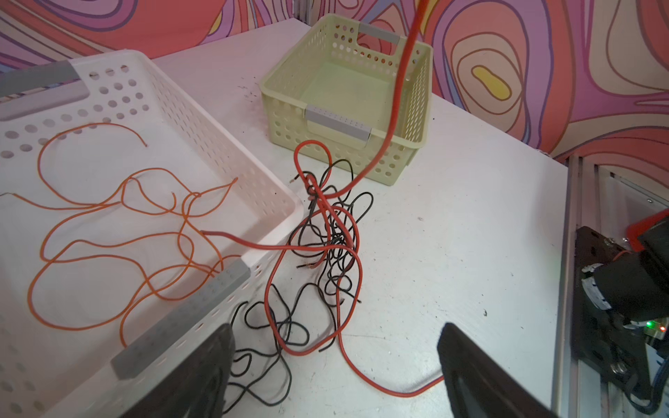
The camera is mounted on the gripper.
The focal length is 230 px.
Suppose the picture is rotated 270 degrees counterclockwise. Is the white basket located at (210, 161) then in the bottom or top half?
Top.
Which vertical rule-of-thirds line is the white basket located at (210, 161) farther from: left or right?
Right.
